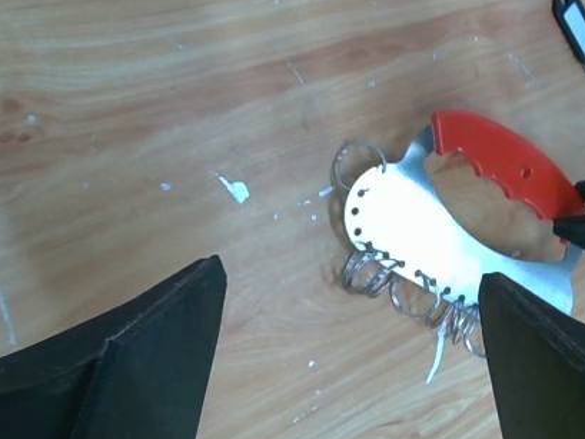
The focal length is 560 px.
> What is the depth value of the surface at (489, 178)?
Roughly 26.6 cm.
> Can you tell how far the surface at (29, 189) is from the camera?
The camera is 20.4 cm from the surface at (29, 189).
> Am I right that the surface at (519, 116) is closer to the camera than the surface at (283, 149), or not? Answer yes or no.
No
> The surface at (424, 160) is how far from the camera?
It's roughly 26.4 cm from the lens.
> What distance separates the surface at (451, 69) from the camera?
It's roughly 27.4 cm from the lens.
